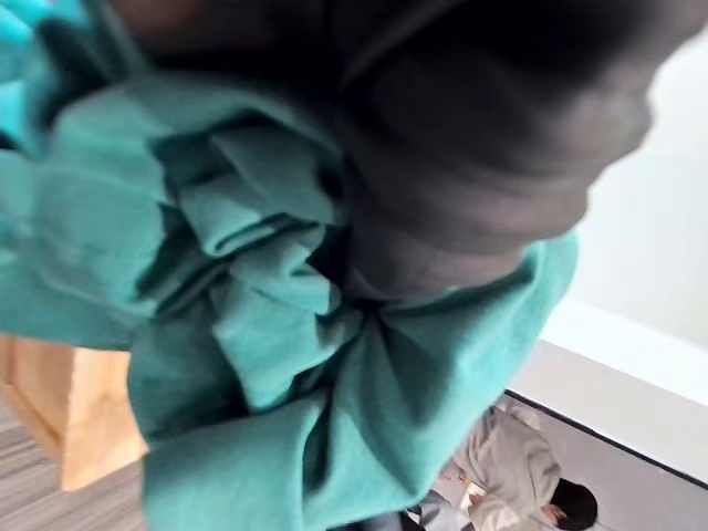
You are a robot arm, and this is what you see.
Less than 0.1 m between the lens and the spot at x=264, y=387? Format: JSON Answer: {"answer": true}
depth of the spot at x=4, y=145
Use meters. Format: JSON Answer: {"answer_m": 0.074}
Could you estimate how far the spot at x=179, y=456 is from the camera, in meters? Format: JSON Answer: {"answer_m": 0.080}
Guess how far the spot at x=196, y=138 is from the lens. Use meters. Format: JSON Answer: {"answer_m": 0.073}
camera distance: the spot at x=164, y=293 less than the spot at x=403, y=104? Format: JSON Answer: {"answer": false}
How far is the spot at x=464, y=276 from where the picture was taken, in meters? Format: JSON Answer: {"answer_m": 0.072}
